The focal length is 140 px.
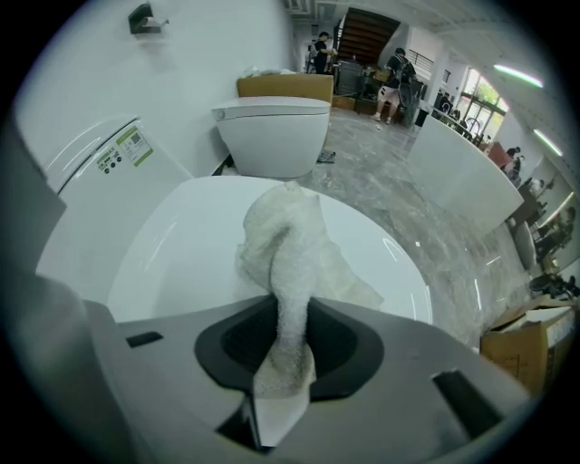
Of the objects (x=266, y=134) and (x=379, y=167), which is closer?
(x=266, y=134)

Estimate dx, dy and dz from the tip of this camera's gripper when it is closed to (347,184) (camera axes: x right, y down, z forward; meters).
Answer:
(0.426, -0.372, 0.821)

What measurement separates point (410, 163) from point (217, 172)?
200.0 centimetres

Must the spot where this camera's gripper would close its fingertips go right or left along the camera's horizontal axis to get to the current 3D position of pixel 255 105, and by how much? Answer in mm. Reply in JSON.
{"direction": "left", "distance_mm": 178}

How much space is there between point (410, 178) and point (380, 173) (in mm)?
380

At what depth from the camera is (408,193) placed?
891 mm

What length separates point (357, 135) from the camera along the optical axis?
1.558 meters

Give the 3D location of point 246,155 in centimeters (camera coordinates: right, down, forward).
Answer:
(-29.5, -49.7, 84.6)

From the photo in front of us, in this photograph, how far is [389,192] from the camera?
2.912 feet

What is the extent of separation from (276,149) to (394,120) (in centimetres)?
383.3

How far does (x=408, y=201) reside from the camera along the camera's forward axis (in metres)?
0.837

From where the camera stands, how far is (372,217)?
0.755m

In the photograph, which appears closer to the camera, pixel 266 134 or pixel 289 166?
pixel 266 134

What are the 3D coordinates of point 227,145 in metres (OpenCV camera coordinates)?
(-0.423, -0.563, 0.798)

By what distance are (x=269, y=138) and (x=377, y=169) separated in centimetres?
97.9

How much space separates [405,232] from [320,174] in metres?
0.715

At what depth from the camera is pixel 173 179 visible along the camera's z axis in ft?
0.845

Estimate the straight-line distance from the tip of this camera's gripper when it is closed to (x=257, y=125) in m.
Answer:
0.857

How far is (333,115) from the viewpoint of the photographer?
222.1 centimetres

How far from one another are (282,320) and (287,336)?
1.5cm

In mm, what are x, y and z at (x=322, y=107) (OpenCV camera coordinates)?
(171, -642, 575)

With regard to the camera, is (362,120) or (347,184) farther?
(362,120)

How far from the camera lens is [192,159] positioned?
26.81 inches

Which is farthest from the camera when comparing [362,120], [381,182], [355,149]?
[362,120]

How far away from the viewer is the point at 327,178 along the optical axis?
37.94 inches

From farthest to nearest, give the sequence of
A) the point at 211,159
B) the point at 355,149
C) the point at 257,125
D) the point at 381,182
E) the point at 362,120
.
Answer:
the point at 362,120 → the point at 355,149 → the point at 381,182 → the point at 211,159 → the point at 257,125
